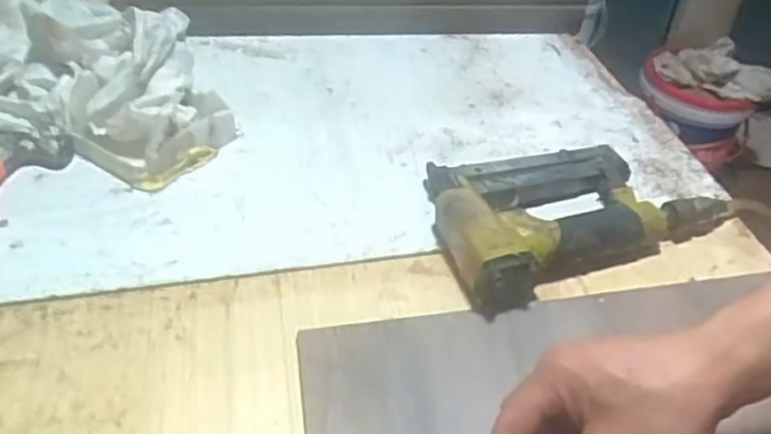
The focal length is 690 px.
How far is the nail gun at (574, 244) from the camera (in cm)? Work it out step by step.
Edge pixels: (466, 294), (728, 201)
Physical size ≈ 22.6 cm
Size in pixels = √((728 − 466)² + (294 − 201)²) = 278 px
Distance = focal length × physical size / size in pixels = 690 × 22.6 / 278 = 56.1 cm
